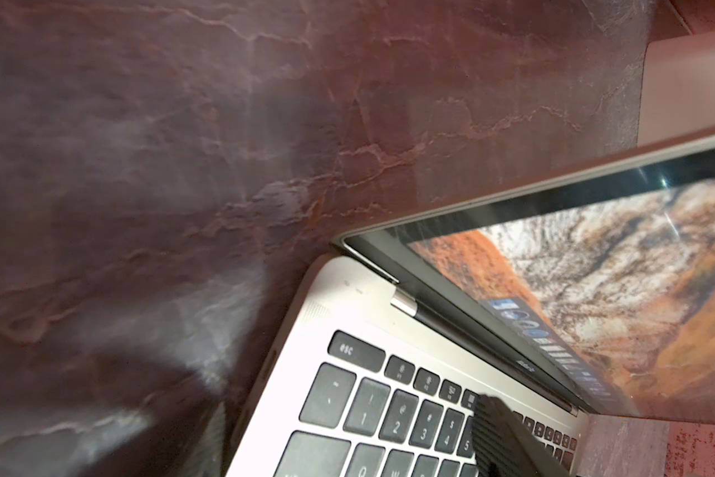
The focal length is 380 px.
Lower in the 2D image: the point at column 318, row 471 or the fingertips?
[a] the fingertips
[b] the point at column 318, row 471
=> [b] the point at column 318, row 471
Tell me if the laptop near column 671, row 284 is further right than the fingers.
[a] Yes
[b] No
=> [a] Yes
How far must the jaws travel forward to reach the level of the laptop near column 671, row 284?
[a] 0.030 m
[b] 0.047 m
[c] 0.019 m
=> [c] 0.019 m
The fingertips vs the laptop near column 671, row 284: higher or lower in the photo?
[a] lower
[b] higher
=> [a] lower
